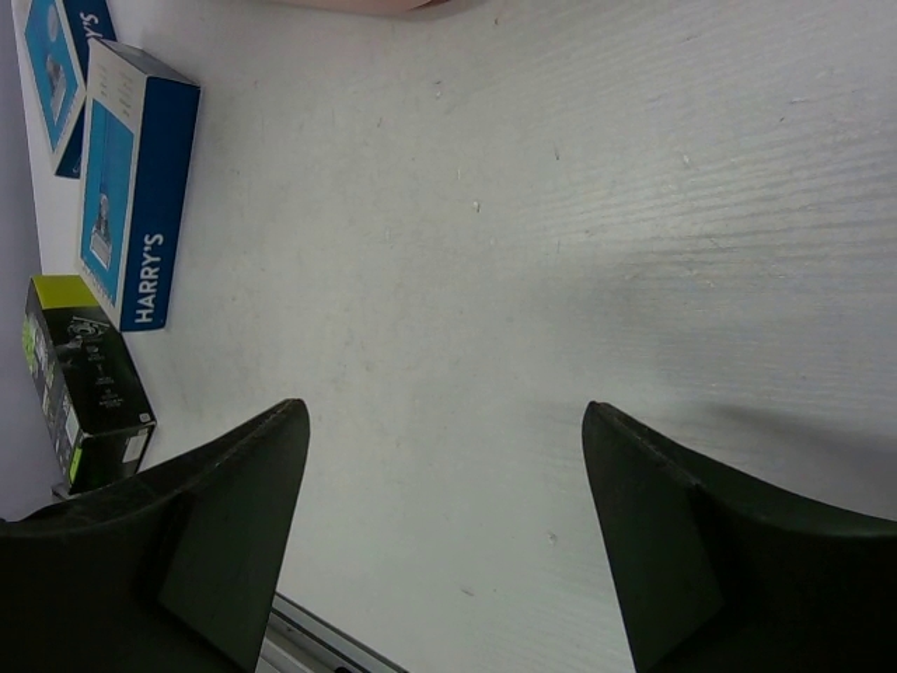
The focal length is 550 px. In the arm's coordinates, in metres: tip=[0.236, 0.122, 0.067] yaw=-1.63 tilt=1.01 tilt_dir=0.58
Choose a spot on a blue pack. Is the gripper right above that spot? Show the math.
Blue pack: pixel (142, 101)
Where the gripper would land: (565, 370)
Error right in the picture ~ -0.289 m
Error up in the picture ~ 0.141 m
Picture right, in the arm's axes = (cos(yaw), sin(yaw)) = (cos(-1.63), sin(-1.63)) = (-0.059, -0.998)
Picture up, in the arm's axes = (-sin(yaw), cos(yaw)) = (0.998, -0.059)
Move = error right * picture right + error up * picture up = -0.289 * (-0.059, -0.998) + 0.141 * (0.998, -0.059) = (0.158, 0.280) m
New position = tip + move = (0.236, 0.122) + (0.158, 0.280) = (0.394, 0.402) m
Length of the move = sqrt(0.158**2 + 0.280**2) = 0.322 m
Lined up (within 0.02 m)? 0.322 >= 0.02, so no
